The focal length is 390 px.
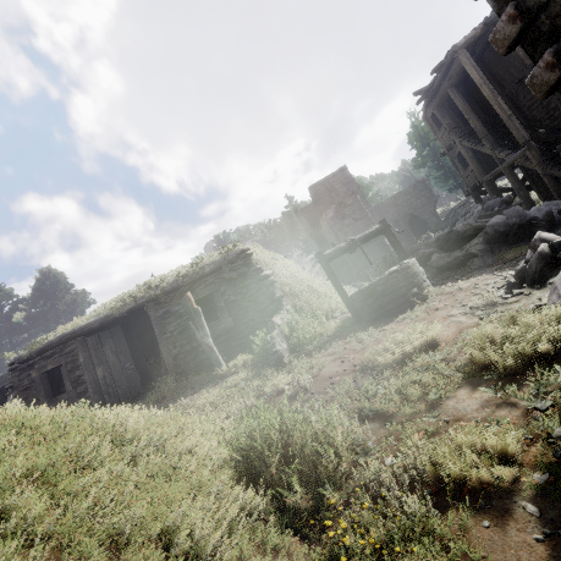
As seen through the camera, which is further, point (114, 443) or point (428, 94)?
point (428, 94)

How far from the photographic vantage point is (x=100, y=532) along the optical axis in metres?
2.57

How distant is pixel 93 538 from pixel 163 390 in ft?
27.5

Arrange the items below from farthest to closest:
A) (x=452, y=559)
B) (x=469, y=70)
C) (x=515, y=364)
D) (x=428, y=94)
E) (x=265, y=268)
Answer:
(x=428, y=94) > (x=469, y=70) > (x=265, y=268) > (x=515, y=364) > (x=452, y=559)

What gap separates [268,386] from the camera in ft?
23.9

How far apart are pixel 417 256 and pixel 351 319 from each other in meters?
4.24

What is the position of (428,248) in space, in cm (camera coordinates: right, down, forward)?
(484, -108, 1250)

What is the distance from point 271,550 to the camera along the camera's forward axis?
10.4ft

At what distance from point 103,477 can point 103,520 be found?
0.29 meters

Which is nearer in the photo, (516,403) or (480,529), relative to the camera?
(480,529)

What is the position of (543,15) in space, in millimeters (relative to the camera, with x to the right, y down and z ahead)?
(3321, -3352, 4511)

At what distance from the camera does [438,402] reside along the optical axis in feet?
14.4

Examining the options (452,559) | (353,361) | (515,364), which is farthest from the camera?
(353,361)

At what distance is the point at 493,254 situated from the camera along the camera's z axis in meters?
9.88

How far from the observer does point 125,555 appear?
258 centimetres

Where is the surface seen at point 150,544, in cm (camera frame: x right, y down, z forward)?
(-81, 166, 269)

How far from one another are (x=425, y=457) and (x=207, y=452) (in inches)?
81.4

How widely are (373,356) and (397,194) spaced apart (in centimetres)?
3188

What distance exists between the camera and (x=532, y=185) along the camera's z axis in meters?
20.1

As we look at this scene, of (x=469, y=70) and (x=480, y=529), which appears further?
(x=469, y=70)

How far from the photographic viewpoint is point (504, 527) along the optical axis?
8.80 feet

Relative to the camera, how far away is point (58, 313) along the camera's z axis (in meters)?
47.4

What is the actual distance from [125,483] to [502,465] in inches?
115
